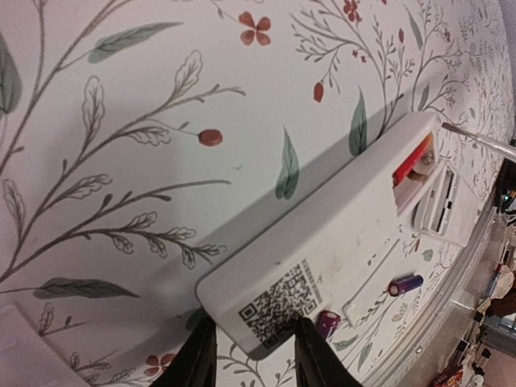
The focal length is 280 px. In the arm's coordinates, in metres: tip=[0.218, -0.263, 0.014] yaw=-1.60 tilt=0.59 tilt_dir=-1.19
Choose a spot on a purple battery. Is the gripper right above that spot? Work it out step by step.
Purple battery: at (328, 322)
Where the gripper would land: (256, 328)
Offset right in the image: about 0.048 m
Offset up in the image: about -0.026 m (measured in the arm's xy plane; from this camera angle, the point appears above the landing spot)
Image right, in the arm's axes = (cos(yaw), sin(yaw)) = (cos(-1.60), sin(-1.60)) = (-0.029, -1.000)
Image up, in the arm's axes = (-sin(yaw), cos(yaw)) = (1.000, -0.029)
Move = offset right * image right + offset up * image up = 0.048 * (-0.029, -1.000) + (-0.026) * (1.000, -0.029) = (-0.027, -0.047) m
New position = tip + move = (0.218, -0.263) + (-0.027, -0.047) = (0.191, -0.310) m
Length of the move = sqrt((-0.027)^2 + (-0.047)^2) = 0.054 m
Lined up (within 0.02 m)? 0.054 >= 0.02, so no
